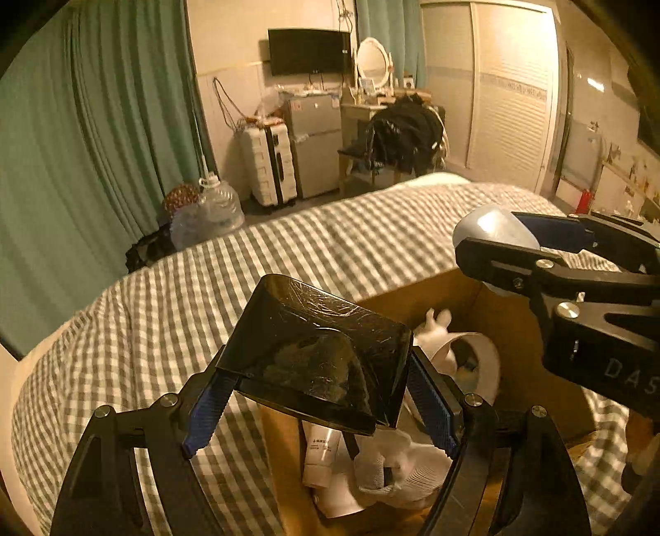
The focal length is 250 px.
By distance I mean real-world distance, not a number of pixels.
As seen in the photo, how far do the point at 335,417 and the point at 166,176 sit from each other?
2.208 m

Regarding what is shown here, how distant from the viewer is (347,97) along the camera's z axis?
66.90 inches

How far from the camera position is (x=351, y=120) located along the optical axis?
1716 mm

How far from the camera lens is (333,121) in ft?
5.200

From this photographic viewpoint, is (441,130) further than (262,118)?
No

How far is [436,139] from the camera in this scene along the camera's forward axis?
3.498 feet

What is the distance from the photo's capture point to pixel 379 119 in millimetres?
1069

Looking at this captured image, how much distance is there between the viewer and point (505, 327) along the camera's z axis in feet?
0.614

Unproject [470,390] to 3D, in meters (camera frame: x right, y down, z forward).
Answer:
(0.138, 0.100, 0.188)

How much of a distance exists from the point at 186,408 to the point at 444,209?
47.8 centimetres

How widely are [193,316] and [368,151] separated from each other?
1180 mm

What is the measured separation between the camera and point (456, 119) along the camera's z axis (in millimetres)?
1898

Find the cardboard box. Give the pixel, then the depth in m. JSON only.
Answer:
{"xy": [507, 330], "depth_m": 0.185}

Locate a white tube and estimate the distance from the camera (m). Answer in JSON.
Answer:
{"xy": [322, 449], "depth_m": 0.160}

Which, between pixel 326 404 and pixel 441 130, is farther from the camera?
pixel 441 130

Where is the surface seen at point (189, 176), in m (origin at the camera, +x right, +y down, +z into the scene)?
(-1.074, -0.869, 1.761)

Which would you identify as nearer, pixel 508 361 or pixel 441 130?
pixel 508 361

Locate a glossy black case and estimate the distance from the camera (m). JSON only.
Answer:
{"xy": [317, 358], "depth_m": 0.085}

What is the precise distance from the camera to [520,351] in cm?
16.7

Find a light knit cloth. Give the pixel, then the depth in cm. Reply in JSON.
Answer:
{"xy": [406, 471], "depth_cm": 12.4}

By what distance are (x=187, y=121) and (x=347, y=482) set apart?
2.179 metres
